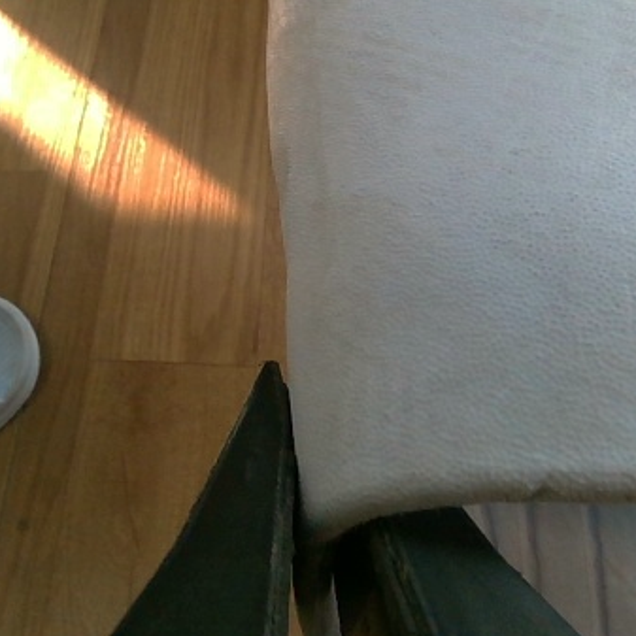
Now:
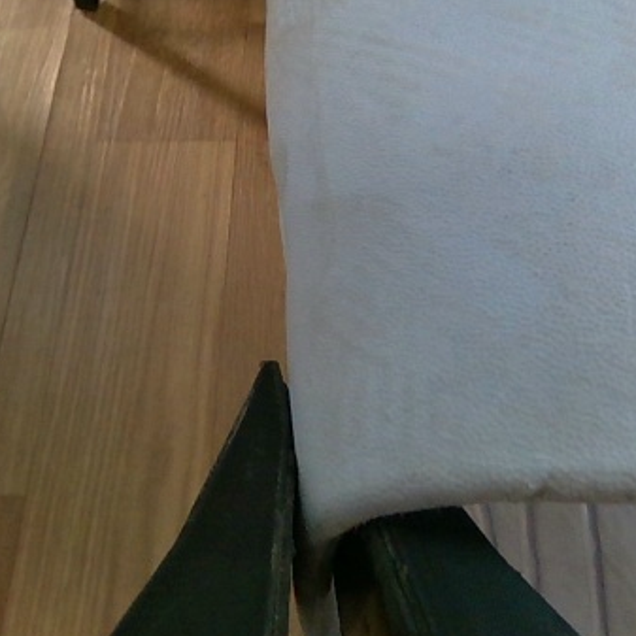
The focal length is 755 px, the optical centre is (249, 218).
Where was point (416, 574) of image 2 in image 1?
on the gripper
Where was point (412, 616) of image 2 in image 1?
on the gripper
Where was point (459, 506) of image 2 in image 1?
on the gripper
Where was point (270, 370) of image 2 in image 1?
on the gripper
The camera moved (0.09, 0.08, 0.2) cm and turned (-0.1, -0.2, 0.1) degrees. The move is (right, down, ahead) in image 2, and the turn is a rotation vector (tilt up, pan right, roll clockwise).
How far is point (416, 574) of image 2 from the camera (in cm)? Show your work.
In image 1: it moves with the camera, so can't triangulate
Depth by eye ≈ 6.1 cm
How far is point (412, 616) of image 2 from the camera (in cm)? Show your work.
In image 1: it moves with the camera, so can't triangulate
Depth by eye ≈ 5.8 cm
